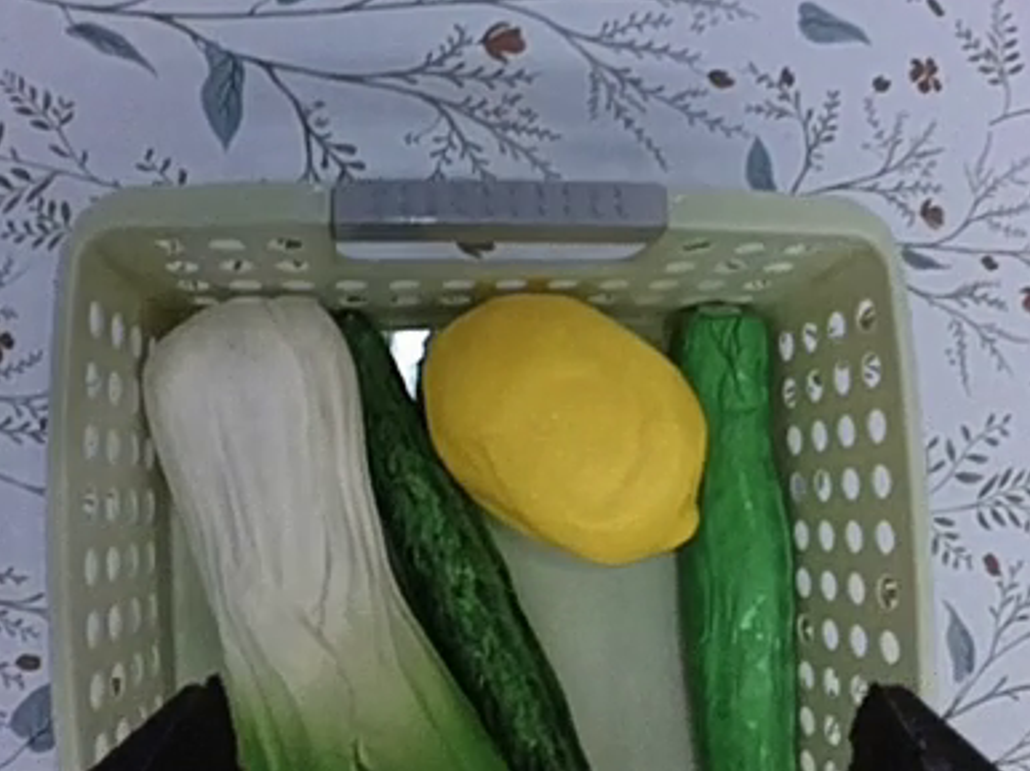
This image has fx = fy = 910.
Which direction should a lid resting on the cucumber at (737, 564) be shifted in the image to cover the yellow fruit at (564, 422) instead, left or right?
left
If the arm picks up the yellow fruit at (564, 422) and sets it down on the cucumber, is its sideways motion in the image rightward?
yes
Turn the image a quarter turn anticlockwise: which of the cucumber or the yellow fruit at (564, 422) is then nearer the right-hand edge?
the cucumber
With image rows numbered from the top starting at zero, is the row number of the yellow fruit at (564, 422) larger than that of the cucumber?
no
